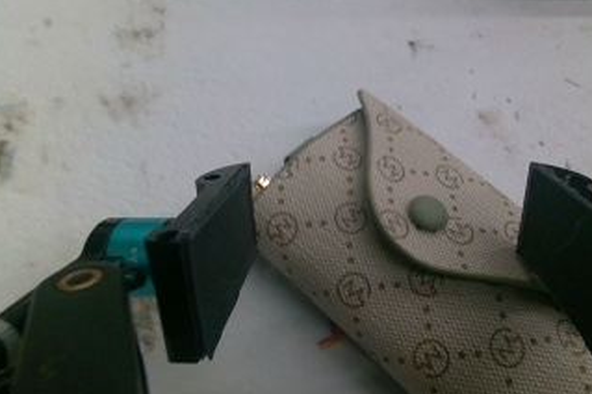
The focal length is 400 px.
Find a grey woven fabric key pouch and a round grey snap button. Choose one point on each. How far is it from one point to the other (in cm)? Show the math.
Grey woven fabric key pouch: pixel (420, 281), depth ≈ 10.0 cm
Round grey snap button: pixel (427, 212), depth ≈ 10.4 cm
Difference in the image plane ≈ 1.7 cm
Depth difference = 10.4 − 10.0 = 0.4 cm
Straight-line distance = √(difference in the image plane² + depth difference²) = √(1.7² + 0.4²) = 1.7 cm
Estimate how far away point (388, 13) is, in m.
0.206
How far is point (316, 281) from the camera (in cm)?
10.4
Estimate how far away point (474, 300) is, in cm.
9.9
